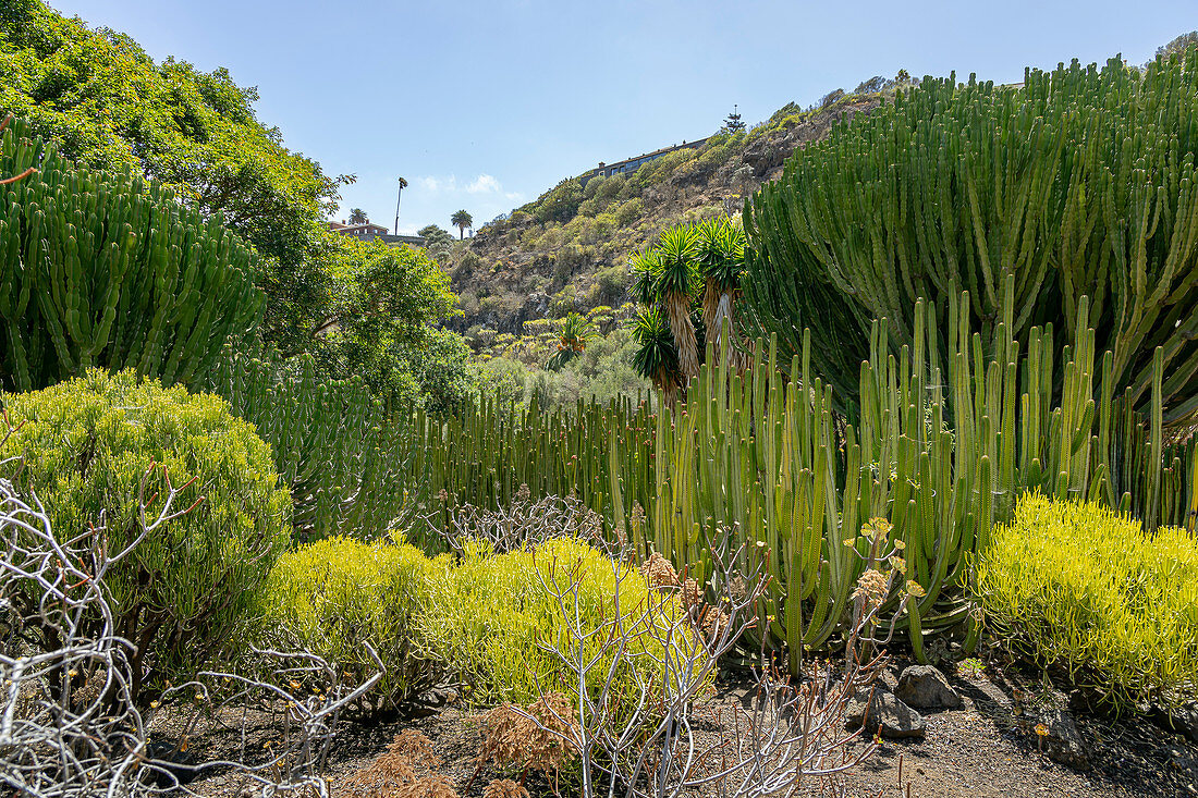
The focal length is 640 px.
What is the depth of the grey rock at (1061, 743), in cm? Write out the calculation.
Edge pixels: (1049, 711), (1078, 769)
Real size ≈ 22.4 cm
Apparent size = √((1078 − 1049)² + (769 − 711)²) = 65 px
Distance from the camera = focal length × real size ÷ apparent size = 640 × 22.4 ÷ 65 = 220.6 cm
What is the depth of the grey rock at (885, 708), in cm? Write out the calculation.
Edge pixels: (847, 706), (925, 725)
Real size ≈ 30.2 cm
Apparent size = √((925 − 847)² + (725 − 706)²) = 80 px
Distance from the camera = focal length × real size ÷ apparent size = 640 × 30.2 ÷ 80 = 241.6 cm
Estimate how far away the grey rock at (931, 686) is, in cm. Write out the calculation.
Edge pixels: (894, 693), (956, 693)
Real size ≈ 24.6 cm
Apparent size = 956 − 894 = 62 px
Distance from the camera = focal length × real size ÷ apparent size = 640 × 24.6 ÷ 62 = 253.9 cm
